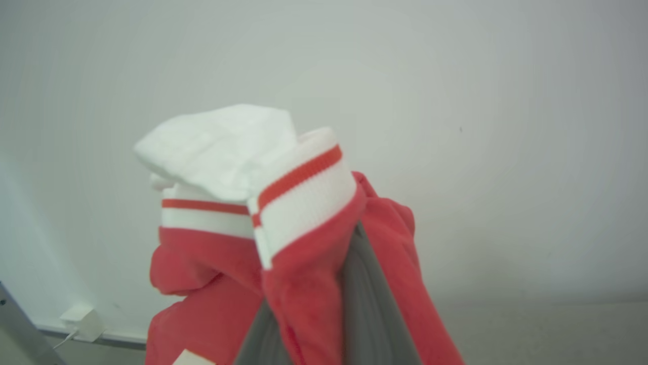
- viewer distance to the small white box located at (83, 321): 65.4 centimeters
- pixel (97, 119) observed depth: 45.3 centimeters
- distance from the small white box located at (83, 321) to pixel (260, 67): 86.6 centimeters
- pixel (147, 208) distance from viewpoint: 50.7 centimeters
